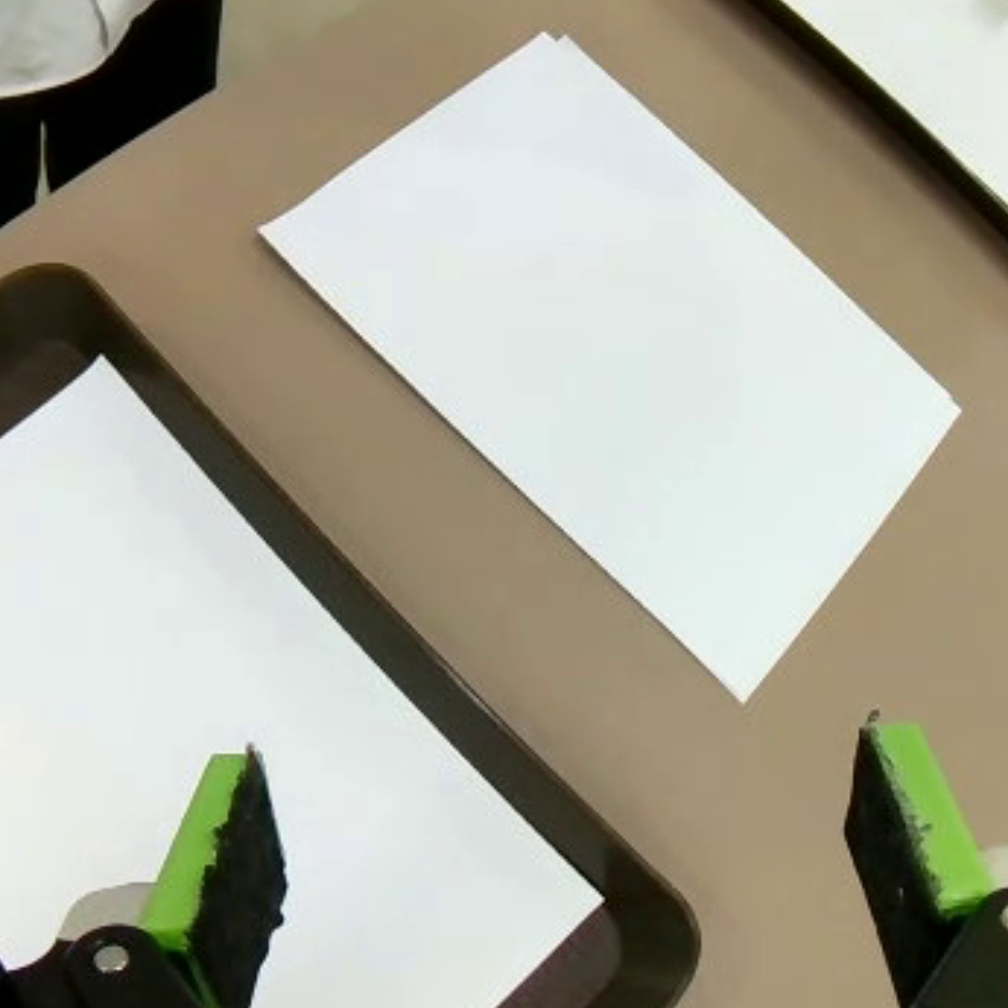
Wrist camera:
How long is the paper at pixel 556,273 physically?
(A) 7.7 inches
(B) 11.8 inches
B
